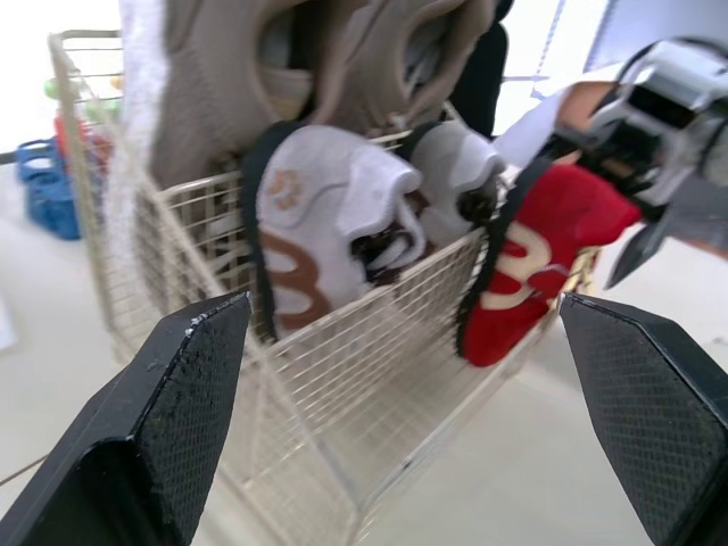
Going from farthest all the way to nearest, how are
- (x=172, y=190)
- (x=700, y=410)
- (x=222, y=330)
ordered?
(x=172, y=190) → (x=222, y=330) → (x=700, y=410)

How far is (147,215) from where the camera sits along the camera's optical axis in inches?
7.72

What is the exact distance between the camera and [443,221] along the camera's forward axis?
28.3 centimetres

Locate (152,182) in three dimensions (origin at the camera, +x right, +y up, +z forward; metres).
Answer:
(-0.095, 0.040, 0.196)

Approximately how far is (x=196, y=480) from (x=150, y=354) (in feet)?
0.072

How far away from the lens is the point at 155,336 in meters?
0.072

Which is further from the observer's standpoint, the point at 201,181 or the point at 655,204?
the point at 655,204

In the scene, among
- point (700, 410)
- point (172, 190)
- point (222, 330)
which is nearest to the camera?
point (700, 410)

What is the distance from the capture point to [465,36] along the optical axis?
0.869 feet

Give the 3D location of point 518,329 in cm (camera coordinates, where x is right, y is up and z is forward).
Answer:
(10.6, -3.9, 31.2)

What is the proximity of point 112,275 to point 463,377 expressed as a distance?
279mm

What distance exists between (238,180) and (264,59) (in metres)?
0.056

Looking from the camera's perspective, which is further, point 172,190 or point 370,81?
point 370,81

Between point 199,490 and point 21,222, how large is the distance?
0.477 metres

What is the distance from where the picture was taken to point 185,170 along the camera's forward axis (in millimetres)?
202

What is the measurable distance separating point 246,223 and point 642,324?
0.522 feet

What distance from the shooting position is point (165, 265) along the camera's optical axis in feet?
0.678

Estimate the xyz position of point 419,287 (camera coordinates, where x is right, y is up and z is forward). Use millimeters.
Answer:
(32, -8, 270)

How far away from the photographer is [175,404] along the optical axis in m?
0.065

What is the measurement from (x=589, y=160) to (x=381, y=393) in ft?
0.751

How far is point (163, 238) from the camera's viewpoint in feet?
0.649

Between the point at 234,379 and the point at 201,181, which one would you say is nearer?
the point at 234,379

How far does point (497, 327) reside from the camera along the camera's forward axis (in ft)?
1.025
